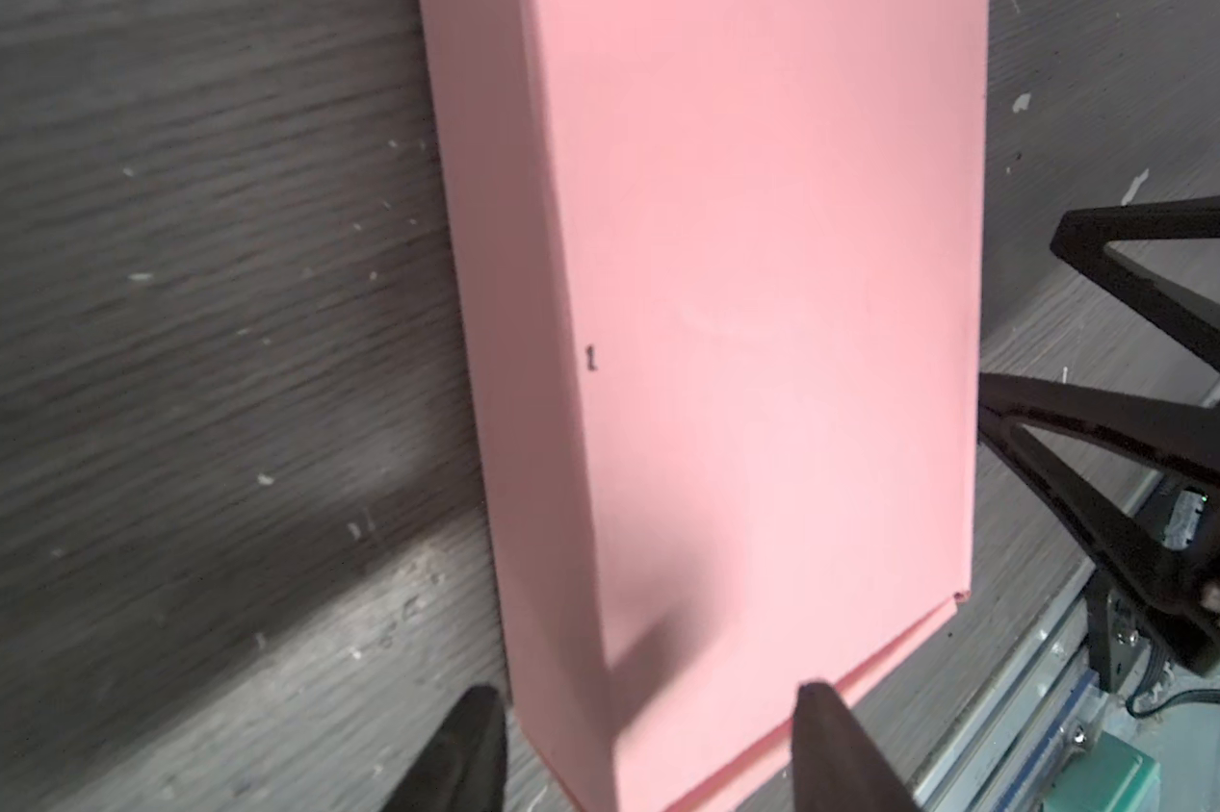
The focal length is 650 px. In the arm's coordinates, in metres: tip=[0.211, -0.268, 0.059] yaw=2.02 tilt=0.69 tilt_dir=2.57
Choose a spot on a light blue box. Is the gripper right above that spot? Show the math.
Light blue box: pixel (1104, 798)
Where the gripper would land: (614, 706)
Error right in the image: about 0.284 m
Error up in the image: about -0.167 m
Image right, in the arm's axes = (cos(yaw), sin(yaw)) = (cos(2.02), sin(2.02)) = (-0.434, 0.901)
Image up, in the arm's axes = (-sin(yaw), cos(yaw)) = (-0.901, -0.434)
Move = error right * image right + error up * image up = 0.284 * (-0.434, 0.901) + (-0.167) * (-0.901, -0.434) = (0.027, 0.328) m
New position = tip + move = (0.211, -0.268) + (0.027, 0.328) = (0.238, 0.060) m
Distance to move = sqrt(0.027^2 + 0.328^2) = 0.329 m
Lined up (within 0.02 m)? 0.329 >= 0.02, so no
